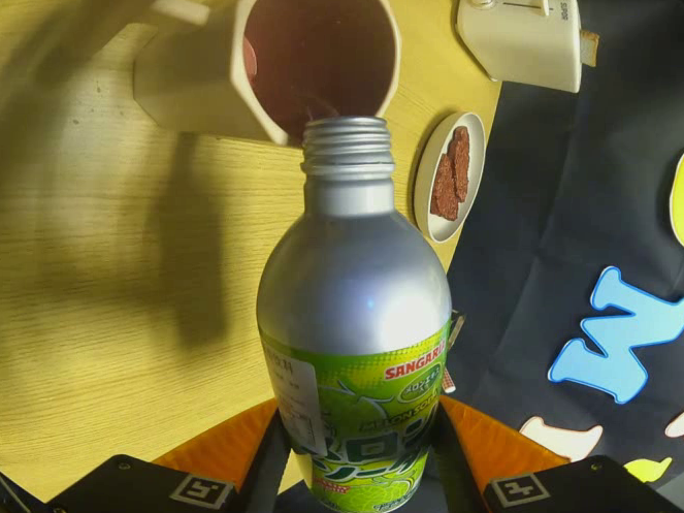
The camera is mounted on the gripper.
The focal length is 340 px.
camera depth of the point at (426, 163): 15.3 inches
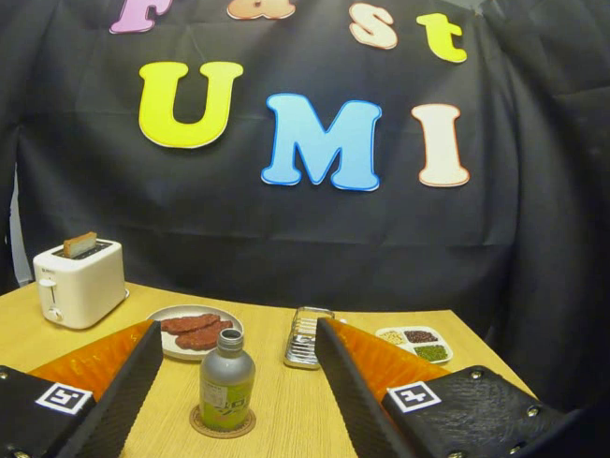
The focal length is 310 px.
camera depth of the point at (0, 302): 16.9 inches
